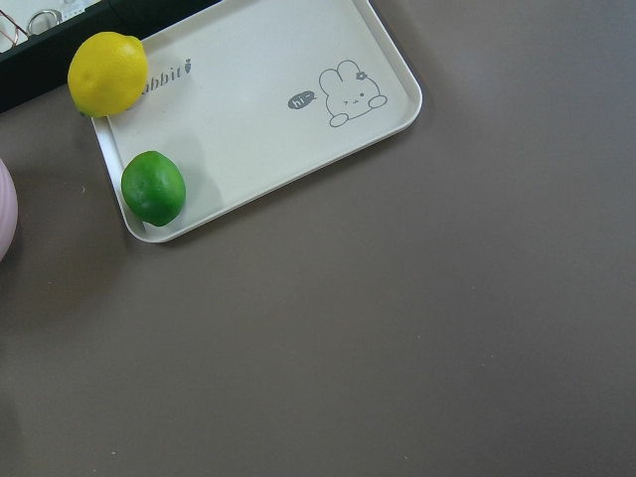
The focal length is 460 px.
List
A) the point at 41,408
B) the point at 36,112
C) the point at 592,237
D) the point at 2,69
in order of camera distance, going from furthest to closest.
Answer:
the point at 36,112, the point at 2,69, the point at 41,408, the point at 592,237

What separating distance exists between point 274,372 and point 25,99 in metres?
0.405

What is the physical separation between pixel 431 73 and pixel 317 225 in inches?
7.28

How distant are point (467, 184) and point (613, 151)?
127 mm

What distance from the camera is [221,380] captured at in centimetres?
40.1

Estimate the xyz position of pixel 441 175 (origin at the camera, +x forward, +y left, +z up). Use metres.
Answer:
(0.418, -0.111, 0.060)

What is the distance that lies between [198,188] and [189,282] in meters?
0.092

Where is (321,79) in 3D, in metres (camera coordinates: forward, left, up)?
(0.458, -0.003, 0.160)

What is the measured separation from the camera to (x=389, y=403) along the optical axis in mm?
377

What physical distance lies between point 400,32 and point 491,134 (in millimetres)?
140

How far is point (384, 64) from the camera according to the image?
1.484ft

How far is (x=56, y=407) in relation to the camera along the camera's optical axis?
0.416 meters

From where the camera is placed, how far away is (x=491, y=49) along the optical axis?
1.451 feet

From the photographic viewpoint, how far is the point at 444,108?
1.424 feet

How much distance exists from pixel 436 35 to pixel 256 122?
0.197 m

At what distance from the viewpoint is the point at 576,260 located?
38.3 centimetres

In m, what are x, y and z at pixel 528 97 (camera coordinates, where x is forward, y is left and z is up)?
(0.425, -0.193, 0.132)

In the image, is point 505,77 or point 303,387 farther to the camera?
point 505,77

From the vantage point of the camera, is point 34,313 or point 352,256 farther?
point 34,313

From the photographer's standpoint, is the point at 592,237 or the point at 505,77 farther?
the point at 505,77

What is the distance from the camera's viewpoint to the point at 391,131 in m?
0.426

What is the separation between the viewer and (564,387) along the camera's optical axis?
0.361m

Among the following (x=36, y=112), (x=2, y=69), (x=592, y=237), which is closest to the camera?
(x=592, y=237)
